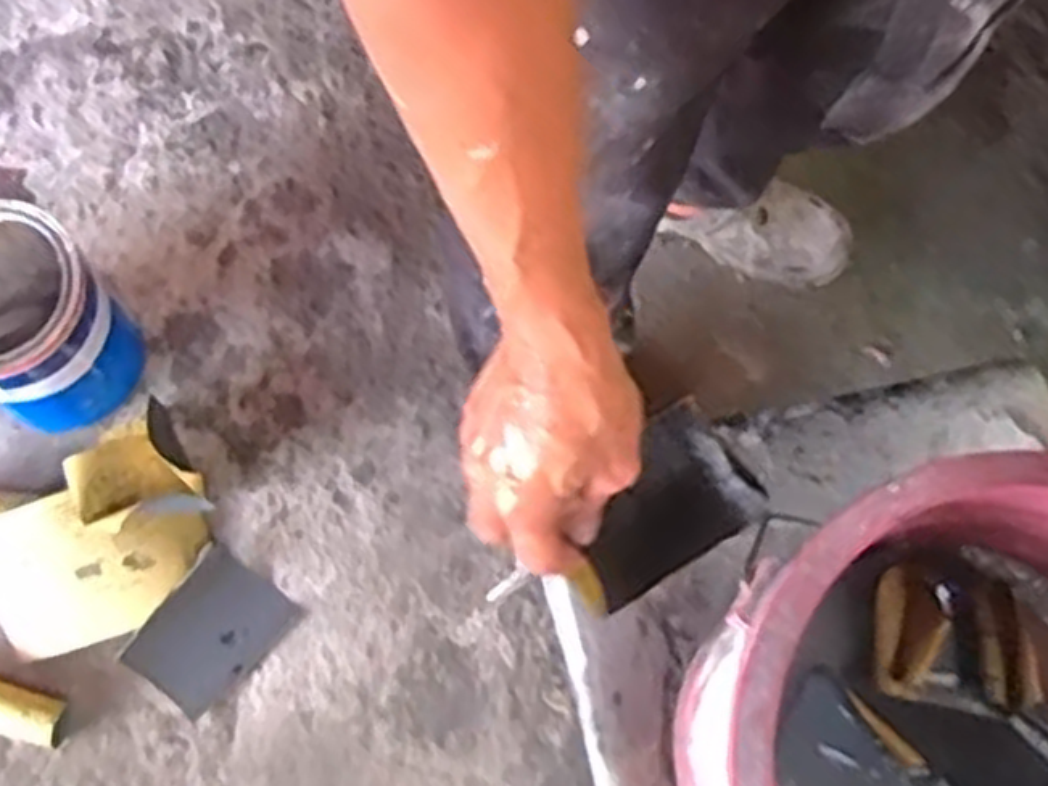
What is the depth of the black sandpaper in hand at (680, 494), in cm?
58.1
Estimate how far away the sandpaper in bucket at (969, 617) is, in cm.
56.4
